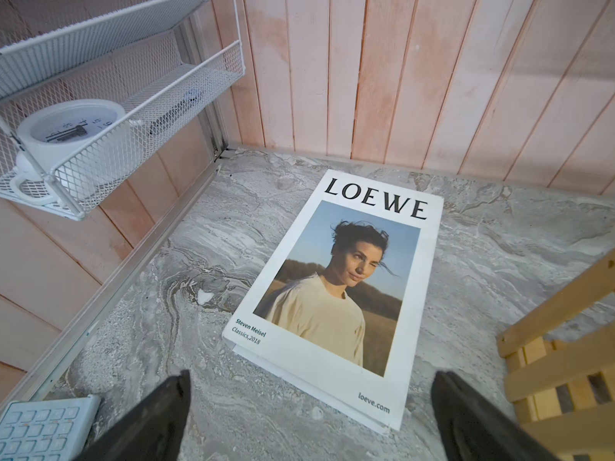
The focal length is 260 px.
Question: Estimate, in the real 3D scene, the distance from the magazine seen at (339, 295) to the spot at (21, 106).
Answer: Roughly 35.9 cm.

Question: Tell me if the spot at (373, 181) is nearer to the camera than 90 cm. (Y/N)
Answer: Y.

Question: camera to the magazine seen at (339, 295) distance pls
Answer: Roughly 26.3 cm.

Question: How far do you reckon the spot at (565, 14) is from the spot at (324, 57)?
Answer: Roughly 30.2 cm.

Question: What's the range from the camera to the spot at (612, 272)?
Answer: Roughly 16.2 cm.

